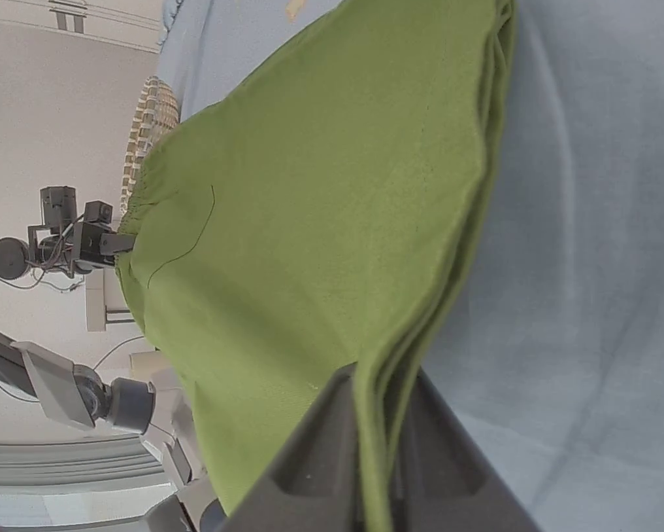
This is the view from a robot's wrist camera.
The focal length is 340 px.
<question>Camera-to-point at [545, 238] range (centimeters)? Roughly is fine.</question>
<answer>~10 cm</answer>
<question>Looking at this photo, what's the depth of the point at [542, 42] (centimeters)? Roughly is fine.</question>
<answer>~9 cm</answer>
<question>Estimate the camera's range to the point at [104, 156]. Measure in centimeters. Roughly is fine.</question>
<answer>~251 cm</answer>
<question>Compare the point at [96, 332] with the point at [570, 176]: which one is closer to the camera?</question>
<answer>The point at [570, 176]</answer>
